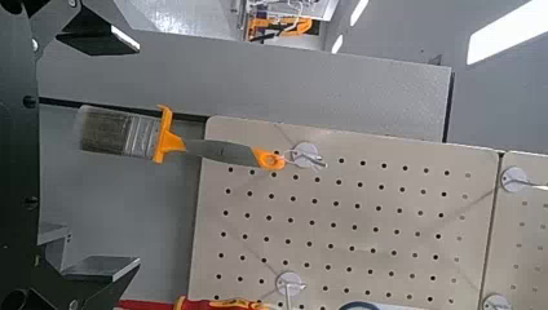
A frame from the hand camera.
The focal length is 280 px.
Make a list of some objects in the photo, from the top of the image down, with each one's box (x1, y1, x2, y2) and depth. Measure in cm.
orange tool: [76, 106, 286, 170]; 32.2 cm
beige pegboard: [190, 116, 498, 310]; 37.4 cm
metal pegboard hook: [283, 142, 328, 170]; 36.8 cm
beige pegboard: [483, 152, 548, 310]; 38.2 cm
metal pegboard hook: [500, 167, 548, 192]; 37.7 cm
metal pegboard hook: [277, 271, 308, 310]; 37.1 cm

